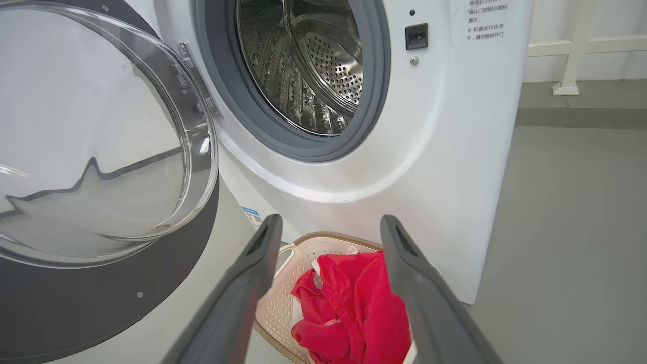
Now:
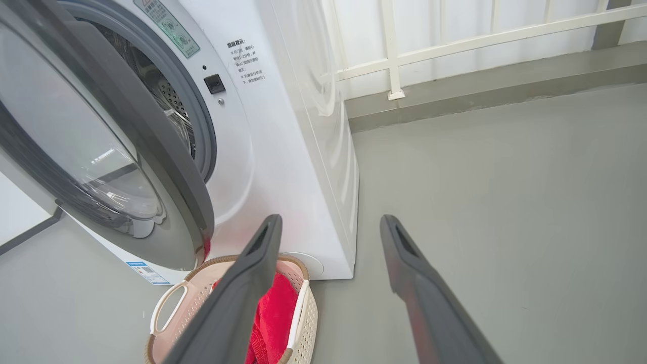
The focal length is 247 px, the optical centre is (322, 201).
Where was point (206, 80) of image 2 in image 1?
[407, 29]
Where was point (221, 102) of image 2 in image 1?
[414, 62]
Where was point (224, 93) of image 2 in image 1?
[424, 51]
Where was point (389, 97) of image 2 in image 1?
[555, 90]
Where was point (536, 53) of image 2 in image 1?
out of view
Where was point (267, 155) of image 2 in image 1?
[446, 140]
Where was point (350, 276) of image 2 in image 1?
[472, 302]
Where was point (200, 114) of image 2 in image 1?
[380, 73]
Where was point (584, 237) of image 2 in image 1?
out of view
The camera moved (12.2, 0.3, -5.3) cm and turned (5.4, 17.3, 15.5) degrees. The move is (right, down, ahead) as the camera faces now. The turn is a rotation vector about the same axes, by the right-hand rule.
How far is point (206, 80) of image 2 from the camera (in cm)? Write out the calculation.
In image 1: (407, 29)
Lens distortion: small
Without the rotation = (407, 29) rotated by (-5.4, -17.3, -15.5) degrees = (286, 60)
Shift in x = 286 - 206 = 80 px
Pixels from centre = 286 - 322 = -36 px
Depth = (focal length × move right - pixels from centre × move ahead) / shift = (247 × 12.2 - (-36) × (-5.3)) / 80 = (3013.4 - 190.8) / 80 = 2822.6 / 80 = 35.3 cm
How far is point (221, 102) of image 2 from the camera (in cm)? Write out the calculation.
In image 1: (414, 62)
Lens distortion: small
Without the rotation = (414, 62) rotated by (-5.4, -17.3, -15.5) degrees = (301, 88)
Shift in x = 301 - 221 = 80 px
Pixels from centre = 301 - 322 = -21 px
Depth = (focal length × move right - pixels from centre × move ahead) / shift = (247 × 12.2 - (-21) × (-5.3)) / 80 = (3013.4 - 111.3) / 80 = 2902.1 / 80 = 36.3 cm
